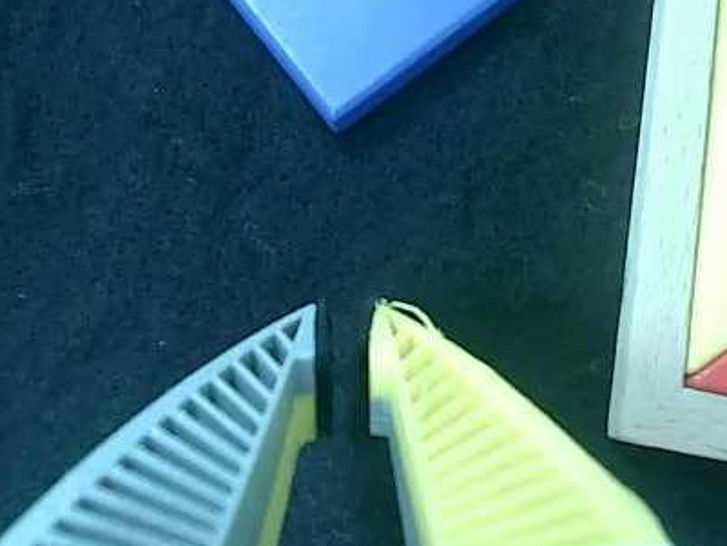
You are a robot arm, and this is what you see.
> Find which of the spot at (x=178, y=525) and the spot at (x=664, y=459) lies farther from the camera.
spot at (x=664, y=459)
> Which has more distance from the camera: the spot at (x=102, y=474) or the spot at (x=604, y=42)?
spot at (x=604, y=42)
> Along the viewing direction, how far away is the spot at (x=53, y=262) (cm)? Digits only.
15.6
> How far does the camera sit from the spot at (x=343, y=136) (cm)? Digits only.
15.4
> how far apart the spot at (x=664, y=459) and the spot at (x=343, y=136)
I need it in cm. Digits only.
7.9
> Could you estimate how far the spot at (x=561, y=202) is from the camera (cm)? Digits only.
14.9
